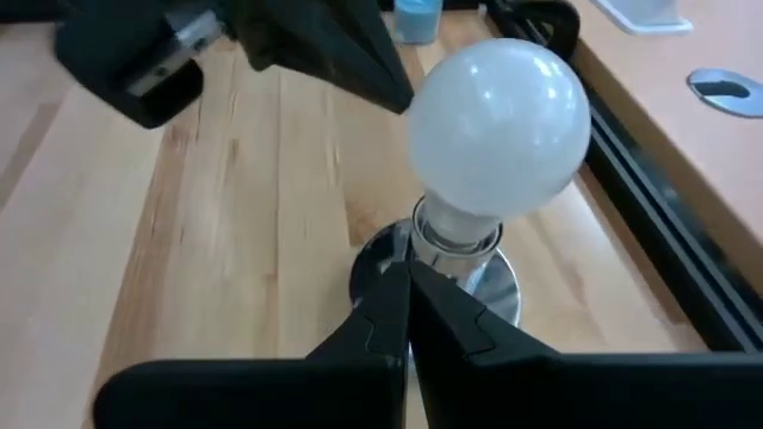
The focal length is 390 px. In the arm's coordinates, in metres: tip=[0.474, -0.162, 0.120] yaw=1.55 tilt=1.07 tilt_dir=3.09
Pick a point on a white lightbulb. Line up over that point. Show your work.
White lightbulb: pixel (498, 117)
Spot straight below the gripper: (386, 397)
Gap right in the picture ≈ 0.020 m
Gap up in the picture ≈ 0.032 m
Picture right, in the arm's axes = (cos(yaw), sin(yaw)) = (cos(1.55), sin(1.55)) = (0.021, 1.000)
Picture up, in the arm's axes = (-sin(yaw), cos(yaw)) = (-1.000, 0.021)
Move = gap right × picture right + gap up × picture up = 0.020 × (0.021, 1.000) + 0.032 × (-1.000, 0.021) = (-0.032, 0.021) m
Goal = tip + move = (0.474, -0.162) + (-0.032, 0.021) = (0.442, -0.141) m
Length of the move = √((-0.032)² + 0.021²) = 0.038 m
Lined up before moving (within 0.02 m)? 0.038 ≥ 0.02, so no
